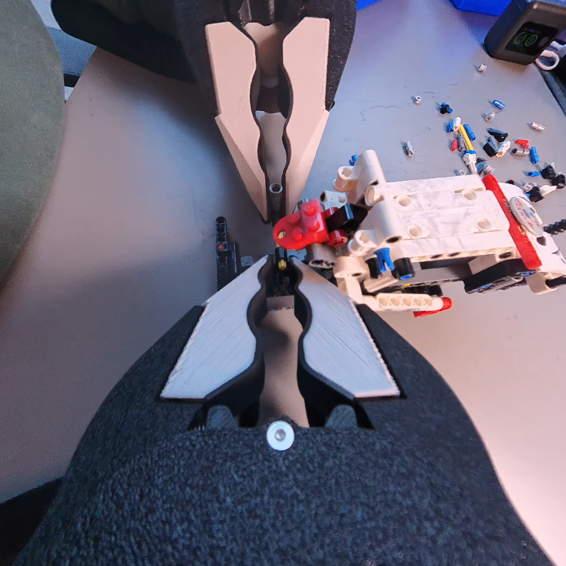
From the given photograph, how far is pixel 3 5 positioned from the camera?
16.5cm

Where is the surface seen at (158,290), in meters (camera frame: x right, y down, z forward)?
(-0.083, 0.005, 0.159)

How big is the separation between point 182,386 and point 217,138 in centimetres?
22.2

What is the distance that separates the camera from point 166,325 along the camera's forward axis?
0.15 m

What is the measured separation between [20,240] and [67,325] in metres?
0.07

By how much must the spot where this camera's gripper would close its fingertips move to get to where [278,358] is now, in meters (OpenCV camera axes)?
(-0.003, 0.064, 0.003)

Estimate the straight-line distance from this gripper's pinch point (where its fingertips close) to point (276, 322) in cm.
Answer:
4.4

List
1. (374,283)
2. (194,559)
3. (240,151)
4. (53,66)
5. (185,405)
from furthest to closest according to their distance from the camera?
(53,66) → (240,151) → (374,283) → (185,405) → (194,559)

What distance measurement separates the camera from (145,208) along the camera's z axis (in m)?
0.18

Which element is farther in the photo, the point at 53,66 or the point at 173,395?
the point at 53,66

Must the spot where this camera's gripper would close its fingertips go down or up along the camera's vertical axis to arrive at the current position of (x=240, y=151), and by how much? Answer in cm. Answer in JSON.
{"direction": "up", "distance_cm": 6.2}

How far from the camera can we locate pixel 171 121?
214 millimetres

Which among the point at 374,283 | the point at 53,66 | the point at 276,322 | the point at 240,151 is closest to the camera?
the point at 374,283

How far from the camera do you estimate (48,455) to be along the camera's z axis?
0.12 metres

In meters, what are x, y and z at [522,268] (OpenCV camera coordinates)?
(0.107, -0.006, 0.106)

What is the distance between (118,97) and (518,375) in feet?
1.32

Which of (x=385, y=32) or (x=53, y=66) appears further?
(x=385, y=32)

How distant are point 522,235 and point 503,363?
0.12 meters

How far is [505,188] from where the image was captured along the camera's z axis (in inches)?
4.68

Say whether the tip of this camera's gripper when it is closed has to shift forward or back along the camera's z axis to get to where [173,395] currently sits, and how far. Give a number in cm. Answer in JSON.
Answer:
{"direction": "back", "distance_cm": 8.9}

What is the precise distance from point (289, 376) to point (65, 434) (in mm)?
123

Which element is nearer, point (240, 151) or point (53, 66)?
point (240, 151)

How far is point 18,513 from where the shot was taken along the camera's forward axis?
10.1 centimetres

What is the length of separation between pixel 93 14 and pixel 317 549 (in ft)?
1.27

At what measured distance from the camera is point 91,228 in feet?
0.55

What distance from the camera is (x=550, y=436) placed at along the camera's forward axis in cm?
16.4

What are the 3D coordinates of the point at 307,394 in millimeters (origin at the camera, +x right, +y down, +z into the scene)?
(8, 35, 75)
